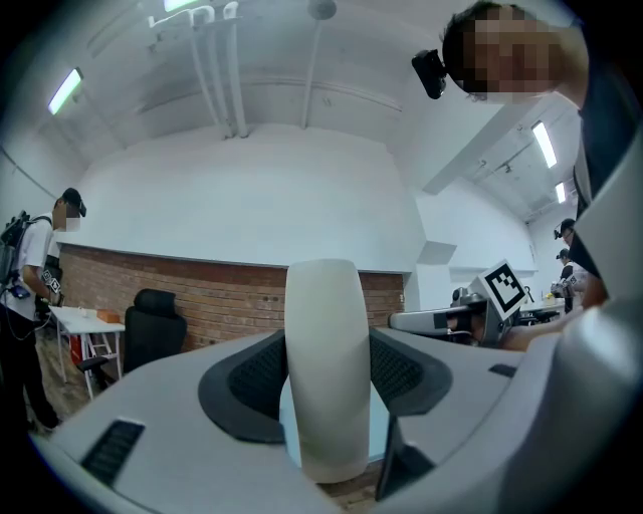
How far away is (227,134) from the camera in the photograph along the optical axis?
3.925ft

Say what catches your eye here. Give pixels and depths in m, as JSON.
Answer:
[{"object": "handset", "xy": [324, 372], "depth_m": 0.071}]

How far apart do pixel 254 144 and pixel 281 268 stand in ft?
4.304

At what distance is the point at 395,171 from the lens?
58.60 inches

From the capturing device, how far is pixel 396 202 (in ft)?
4.369

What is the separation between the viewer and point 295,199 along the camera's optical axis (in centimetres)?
114.6

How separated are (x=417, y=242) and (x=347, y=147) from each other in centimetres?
126.3

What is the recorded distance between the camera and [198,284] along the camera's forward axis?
3.132 feet

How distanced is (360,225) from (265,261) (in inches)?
30.01

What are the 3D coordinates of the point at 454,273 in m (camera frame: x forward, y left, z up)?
(1.185, -1.255, -0.166)

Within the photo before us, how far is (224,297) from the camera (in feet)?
3.193

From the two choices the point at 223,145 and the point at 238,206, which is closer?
the point at 238,206

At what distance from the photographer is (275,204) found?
110.4 cm

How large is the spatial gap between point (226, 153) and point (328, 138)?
1.095 metres

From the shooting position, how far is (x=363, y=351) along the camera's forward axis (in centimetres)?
7.8

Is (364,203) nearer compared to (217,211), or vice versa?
(217,211)

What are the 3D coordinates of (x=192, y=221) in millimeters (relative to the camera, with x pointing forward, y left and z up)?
(943, 1015, 271)

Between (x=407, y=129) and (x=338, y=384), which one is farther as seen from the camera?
(x=407, y=129)
